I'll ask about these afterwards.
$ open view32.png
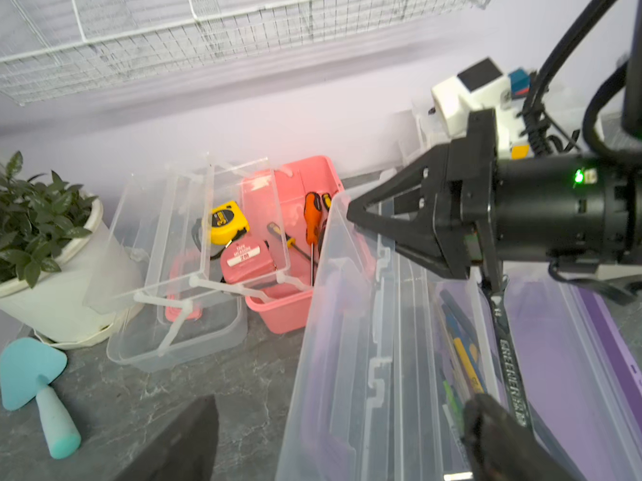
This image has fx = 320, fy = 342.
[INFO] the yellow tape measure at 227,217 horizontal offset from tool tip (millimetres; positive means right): -146
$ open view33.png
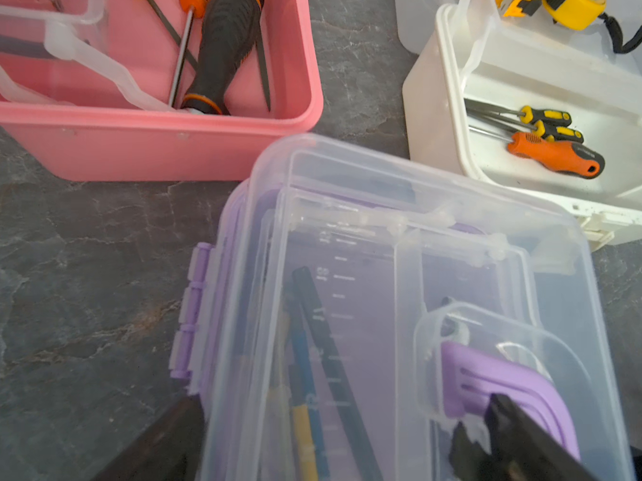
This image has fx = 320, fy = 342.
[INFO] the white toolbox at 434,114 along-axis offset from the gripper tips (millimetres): 191
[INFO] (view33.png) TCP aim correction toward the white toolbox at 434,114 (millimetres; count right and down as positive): 75, -53
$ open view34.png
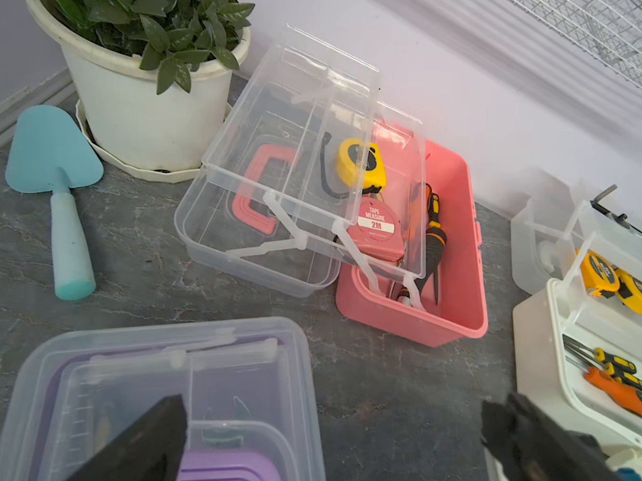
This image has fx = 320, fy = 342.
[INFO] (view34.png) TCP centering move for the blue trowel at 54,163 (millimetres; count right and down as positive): -278, -1
